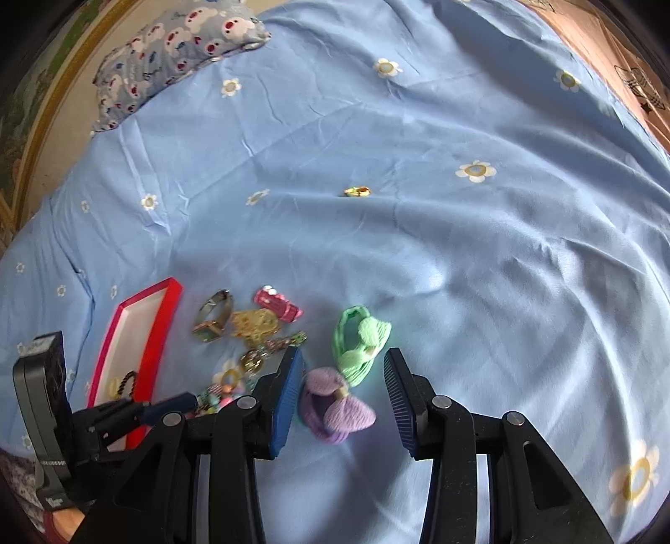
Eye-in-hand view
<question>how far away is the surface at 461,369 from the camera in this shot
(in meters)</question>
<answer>0.13</answer>
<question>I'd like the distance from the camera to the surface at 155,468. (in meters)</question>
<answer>0.05</answer>
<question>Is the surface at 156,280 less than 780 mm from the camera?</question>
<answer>yep</answer>
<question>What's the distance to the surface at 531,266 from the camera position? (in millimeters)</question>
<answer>144</answer>
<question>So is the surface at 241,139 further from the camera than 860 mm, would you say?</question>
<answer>nope</answer>
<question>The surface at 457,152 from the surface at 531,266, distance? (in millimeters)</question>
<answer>205</answer>
